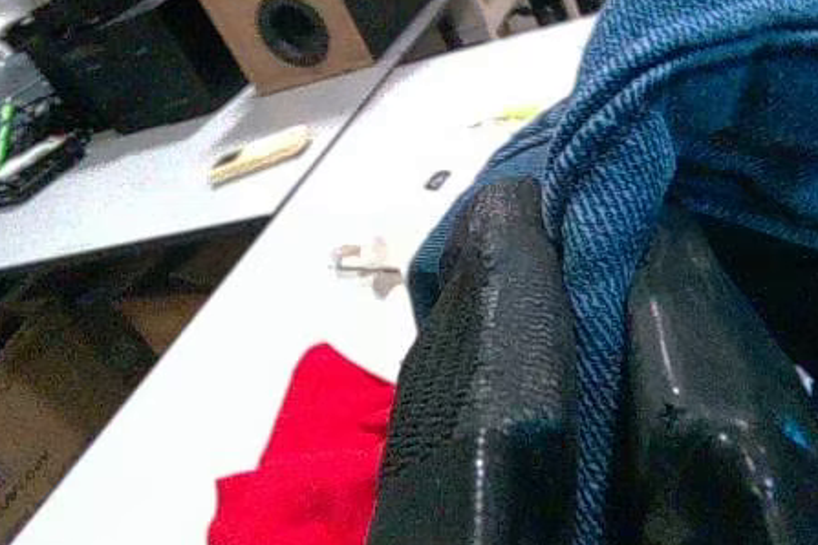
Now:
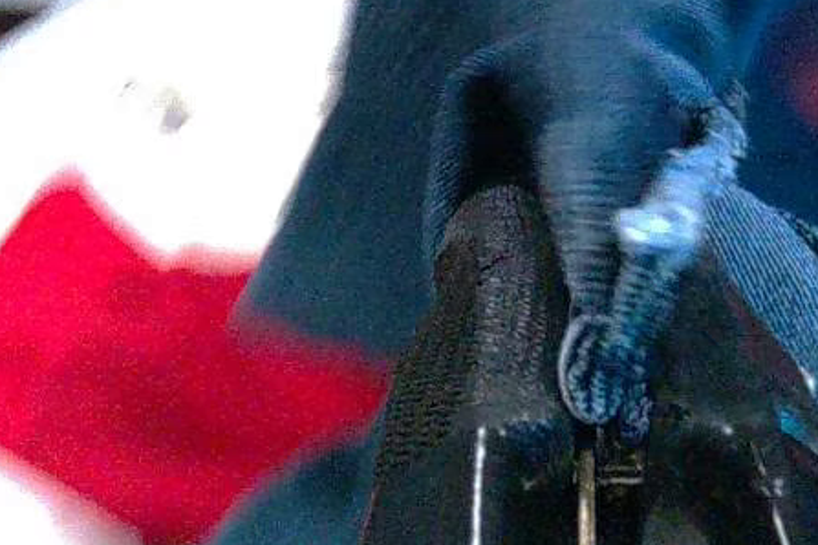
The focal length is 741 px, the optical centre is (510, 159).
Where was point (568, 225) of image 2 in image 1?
moved
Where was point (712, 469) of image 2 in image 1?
on the gripper
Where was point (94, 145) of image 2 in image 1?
[324, 322]
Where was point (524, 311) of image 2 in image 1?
on the gripper
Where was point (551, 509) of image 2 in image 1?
on the gripper
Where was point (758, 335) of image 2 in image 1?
on the gripper
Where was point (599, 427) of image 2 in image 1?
on the gripper
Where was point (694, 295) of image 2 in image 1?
on the gripper
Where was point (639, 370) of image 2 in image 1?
on the gripper
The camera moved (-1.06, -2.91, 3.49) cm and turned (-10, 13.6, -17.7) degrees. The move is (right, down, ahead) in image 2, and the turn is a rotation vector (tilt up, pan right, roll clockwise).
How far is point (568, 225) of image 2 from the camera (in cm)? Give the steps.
Match in image 1: it moved, so can't triangulate
Depth by eye ~ 6.5 cm
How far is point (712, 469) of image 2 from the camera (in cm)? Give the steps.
Match in image 1: it moves with the camera, so can't triangulate
Depth by eye ~ 5.5 cm
